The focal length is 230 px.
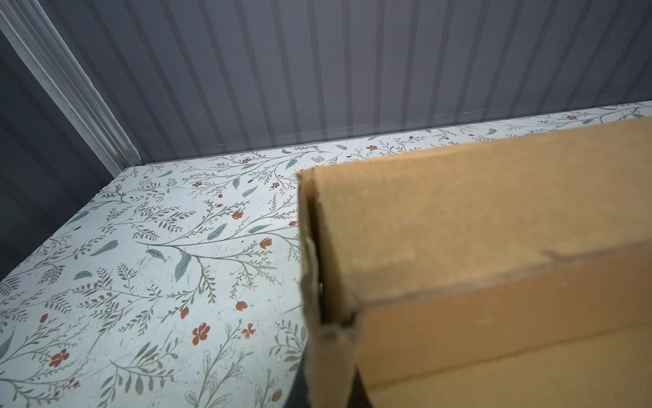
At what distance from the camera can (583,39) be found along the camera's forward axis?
1.327ft

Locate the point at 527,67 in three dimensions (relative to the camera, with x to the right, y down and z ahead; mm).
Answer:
(378, -240, 428)

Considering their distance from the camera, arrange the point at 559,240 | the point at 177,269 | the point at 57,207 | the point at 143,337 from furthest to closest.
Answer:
the point at 57,207 > the point at 177,269 > the point at 143,337 > the point at 559,240

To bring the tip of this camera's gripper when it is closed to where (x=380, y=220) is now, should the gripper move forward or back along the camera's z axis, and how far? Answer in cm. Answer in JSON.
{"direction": "back", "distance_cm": 4.2}

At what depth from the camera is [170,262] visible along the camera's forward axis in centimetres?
27.5

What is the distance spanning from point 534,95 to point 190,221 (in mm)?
666

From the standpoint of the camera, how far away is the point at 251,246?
0.915ft

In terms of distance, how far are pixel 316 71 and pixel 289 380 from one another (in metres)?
0.433

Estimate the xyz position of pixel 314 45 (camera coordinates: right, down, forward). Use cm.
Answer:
(-2.0, -25.8, 39.7)

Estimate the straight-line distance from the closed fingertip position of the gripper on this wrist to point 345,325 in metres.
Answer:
0.058

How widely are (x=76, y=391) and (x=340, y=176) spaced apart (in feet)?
0.928

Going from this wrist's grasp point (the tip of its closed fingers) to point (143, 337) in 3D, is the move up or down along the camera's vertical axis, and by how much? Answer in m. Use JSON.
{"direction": "down", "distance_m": 0.065}

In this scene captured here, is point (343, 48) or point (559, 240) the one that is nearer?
point (559, 240)

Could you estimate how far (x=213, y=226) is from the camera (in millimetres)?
312

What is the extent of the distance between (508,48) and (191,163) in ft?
2.039

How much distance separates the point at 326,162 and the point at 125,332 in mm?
322

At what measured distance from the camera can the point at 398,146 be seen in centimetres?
41.3

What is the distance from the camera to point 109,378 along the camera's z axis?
19.0cm

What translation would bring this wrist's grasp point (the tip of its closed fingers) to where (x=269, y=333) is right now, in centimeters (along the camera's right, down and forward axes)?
(-5.0, 5.6, 10.8)

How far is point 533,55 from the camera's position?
417 millimetres

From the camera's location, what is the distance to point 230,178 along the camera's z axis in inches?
15.59

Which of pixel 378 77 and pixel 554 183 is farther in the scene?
pixel 378 77

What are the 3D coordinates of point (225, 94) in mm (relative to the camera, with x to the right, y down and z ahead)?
(-195, -197, 441)

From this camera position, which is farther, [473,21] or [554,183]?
[473,21]

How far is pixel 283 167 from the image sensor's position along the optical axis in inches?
15.81

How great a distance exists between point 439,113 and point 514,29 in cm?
15.9

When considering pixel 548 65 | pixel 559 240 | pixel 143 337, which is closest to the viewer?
pixel 559 240
